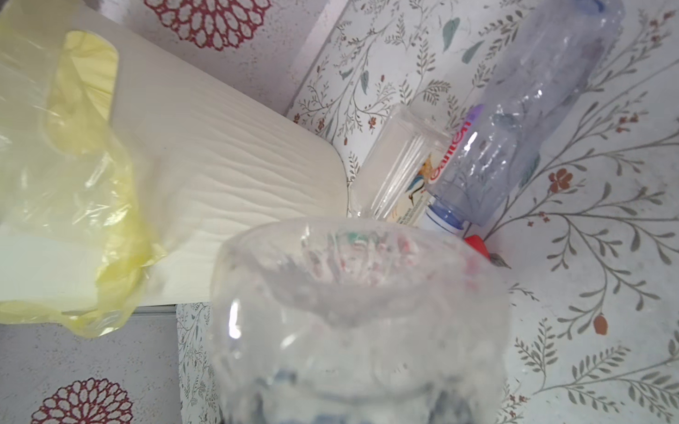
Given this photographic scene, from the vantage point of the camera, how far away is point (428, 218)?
0.819 ft

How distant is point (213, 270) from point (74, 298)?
0.099 meters

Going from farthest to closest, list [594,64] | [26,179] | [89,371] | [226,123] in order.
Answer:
[89,371] → [226,123] → [594,64] → [26,179]

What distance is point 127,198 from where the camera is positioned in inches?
8.37

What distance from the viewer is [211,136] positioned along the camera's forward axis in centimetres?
27.3

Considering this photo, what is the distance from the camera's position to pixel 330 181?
1.226 feet

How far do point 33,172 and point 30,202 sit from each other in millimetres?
17

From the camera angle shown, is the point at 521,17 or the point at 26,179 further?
the point at 521,17

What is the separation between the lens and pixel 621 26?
21.1 centimetres

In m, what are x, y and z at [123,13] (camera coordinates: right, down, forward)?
(-0.286, -0.246, 0.434)

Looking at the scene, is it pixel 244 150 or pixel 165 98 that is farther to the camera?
pixel 244 150

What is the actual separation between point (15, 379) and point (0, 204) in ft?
2.338

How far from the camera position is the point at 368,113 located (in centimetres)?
38.9

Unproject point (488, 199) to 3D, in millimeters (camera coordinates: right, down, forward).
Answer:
(112, -8, 229)

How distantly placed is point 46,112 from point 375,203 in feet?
0.754

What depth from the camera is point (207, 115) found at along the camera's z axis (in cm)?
27.7

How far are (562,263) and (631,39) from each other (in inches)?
5.81

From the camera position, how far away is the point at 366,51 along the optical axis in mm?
414

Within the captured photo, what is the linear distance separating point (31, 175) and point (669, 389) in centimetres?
38.1

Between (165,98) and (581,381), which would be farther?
(165,98)

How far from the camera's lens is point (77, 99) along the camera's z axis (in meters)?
0.205

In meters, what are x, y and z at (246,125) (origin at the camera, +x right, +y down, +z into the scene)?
(-0.090, -0.078, 0.309)

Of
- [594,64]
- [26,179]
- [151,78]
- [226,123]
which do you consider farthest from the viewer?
[226,123]
